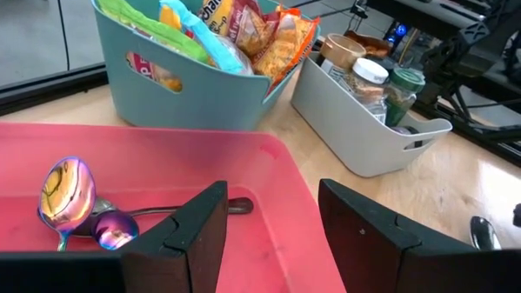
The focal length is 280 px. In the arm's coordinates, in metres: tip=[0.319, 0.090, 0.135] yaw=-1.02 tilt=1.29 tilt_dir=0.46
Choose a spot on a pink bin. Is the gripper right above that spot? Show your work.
Pink bin: at (138, 136)
Going straight down, the gripper lands: below the picture
Offset right in the picture: about -0.074 m
Offset up in the picture: about 0.103 m
Picture right, in the arm's axes = (cos(yaw), sin(yaw)) = (cos(-1.02), sin(-1.02)) = (0.523, -0.852)
Picture up, in the arm's axes = (-sin(yaw), cos(yaw)) = (0.852, 0.523)
Move = offset right * picture right + offset up * picture up = -0.074 * (0.523, -0.852) + 0.103 * (0.852, 0.523) = (0.049, 0.117) m
Goal = tip + move = (0.319, 0.090) + (0.049, 0.117) = (0.368, 0.207) m
Length of the move = sqrt(0.049^2 + 0.117^2) = 0.127 m
Lined up (within 0.02 m)? 0.127 >= 0.02, so no
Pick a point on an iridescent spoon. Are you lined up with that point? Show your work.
Iridescent spoon: at (67, 193)
Going straight down, the gripper lands: below the picture
Offset right in the picture: about -0.108 m
Offset up in the picture: about 0.058 m
Picture right, in the arm's axes = (cos(yaw), sin(yaw)) = (cos(-1.02), sin(-1.02)) = (0.523, -0.852)
Picture up, in the arm's axes = (-sin(yaw), cos(yaw)) = (0.852, 0.523)
Move = offset right * picture right + offset up * picture up = -0.108 * (0.523, -0.852) + 0.058 * (0.852, 0.523) = (-0.007, 0.122) m
Goal = tip + move = (0.319, 0.090) + (-0.007, 0.122) = (0.312, 0.212) m
Length of the move = sqrt((-0.007)^2 + 0.122^2) = 0.122 m
Lined up (within 0.02 m)? 0.122 >= 0.02, so no
